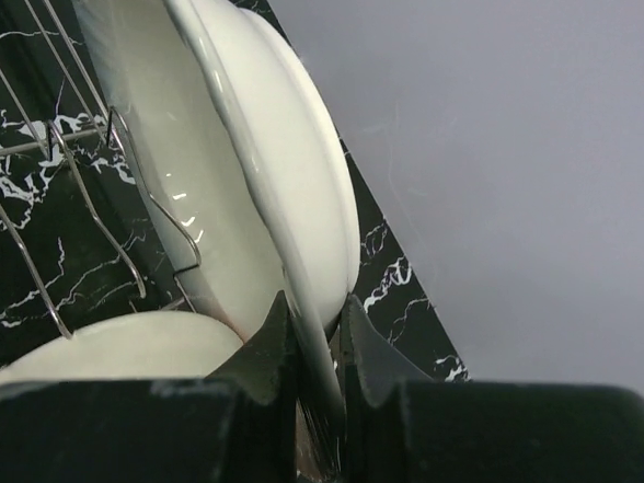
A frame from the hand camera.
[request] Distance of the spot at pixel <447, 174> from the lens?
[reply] 0.381 m
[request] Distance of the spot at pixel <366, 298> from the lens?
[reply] 0.397 m
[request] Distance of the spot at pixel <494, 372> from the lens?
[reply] 0.460 m
